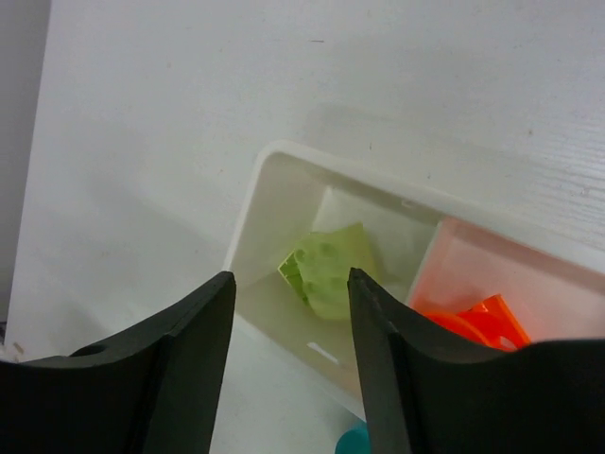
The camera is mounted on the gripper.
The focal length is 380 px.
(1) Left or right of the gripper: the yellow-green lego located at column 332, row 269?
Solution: right
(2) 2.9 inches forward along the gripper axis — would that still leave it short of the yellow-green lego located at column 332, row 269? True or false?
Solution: false
